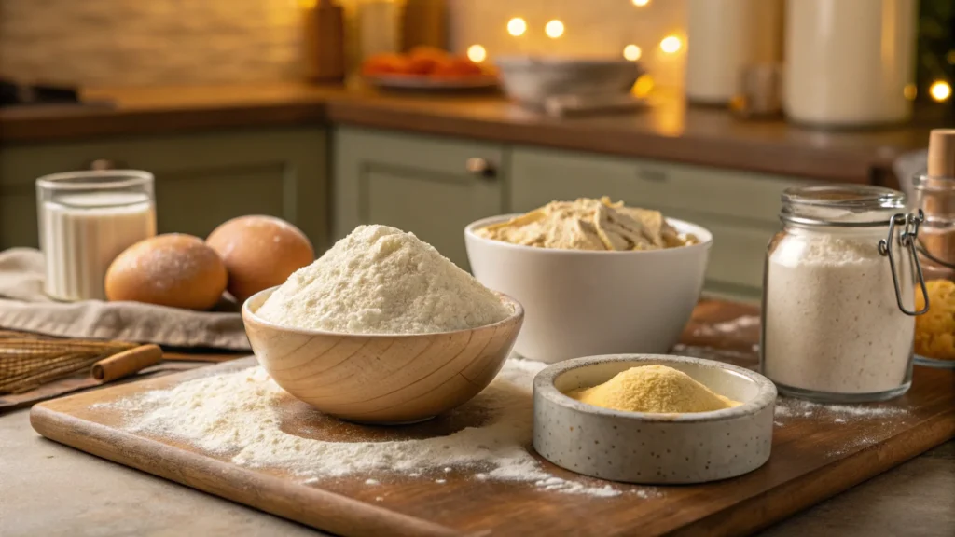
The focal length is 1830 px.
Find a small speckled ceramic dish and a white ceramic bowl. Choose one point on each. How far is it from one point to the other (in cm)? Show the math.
Small speckled ceramic dish: pixel (652, 431), depth ≈ 88.5 cm
White ceramic bowl: pixel (594, 294), depth ≈ 106.8 cm
Offset in the image plane ≈ 6.6 cm
Depth offset = 106.8 − 88.5 = 18.3 cm
Distance = √(offset in the image plane² + depth offset²) = √(6.6² + 18.3²) = 19.5 cm
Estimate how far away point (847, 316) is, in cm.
99.9
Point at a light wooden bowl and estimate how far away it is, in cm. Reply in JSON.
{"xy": [381, 366], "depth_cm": 93.1}
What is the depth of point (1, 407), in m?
1.04
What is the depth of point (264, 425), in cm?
96.5
